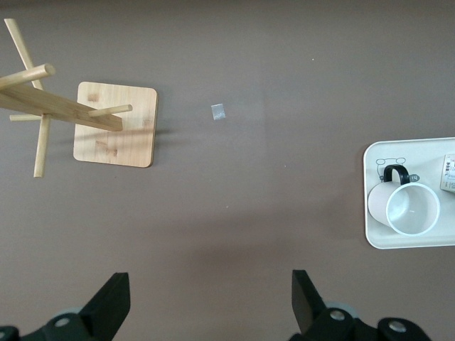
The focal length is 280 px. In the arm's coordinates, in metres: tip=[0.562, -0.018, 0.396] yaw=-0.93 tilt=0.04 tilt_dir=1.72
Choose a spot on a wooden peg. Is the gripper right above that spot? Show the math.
Wooden peg: pixel (45, 70)
Going straight down, the gripper lands at: (231, 189)
Error right in the image: about -0.144 m
Error up in the image: about 0.146 m
Image right, in the arm's axes = (cos(yaw), sin(yaw)) = (cos(-0.93), sin(-0.93)) = (0.598, -0.802)
Image up, in the arm's axes = (-sin(yaw), cos(yaw)) = (0.802, 0.598)
Move = error right * image right + error up * image up = -0.144 * (0.598, -0.802) + 0.146 * (0.802, 0.598) = (0.031, 0.203) m
New position = tip + move = (0.562, -0.018) + (0.031, 0.203) = (0.593, 0.185) m
Length of the move = sqrt(0.031^2 + 0.203^2) = 0.205 m
Lined up (within 0.02 m)? 0.205 >= 0.02, so no
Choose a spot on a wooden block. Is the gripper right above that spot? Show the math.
Wooden block: pixel (129, 147)
Going straight down, the gripper lands at: (231, 189)
Error right in the image: about -0.204 m
Error up in the image: about 0.091 m
Image right, in the arm's axes = (cos(yaw), sin(yaw)) = (cos(-0.93), sin(-0.93)) = (0.598, -0.802)
Image up, in the arm's axes = (-sin(yaw), cos(yaw)) = (0.802, 0.598)
Move = error right * image right + error up * image up = -0.204 * (0.598, -0.802) + 0.091 * (0.802, 0.598) = (-0.049, 0.218) m
New position = tip + move = (0.562, -0.018) + (-0.049, 0.218) = (0.513, 0.200) m
Length of the move = sqrt((-0.049)^2 + 0.218^2) = 0.223 m
Lined up (within 0.02 m)? 0.223 >= 0.02, so no
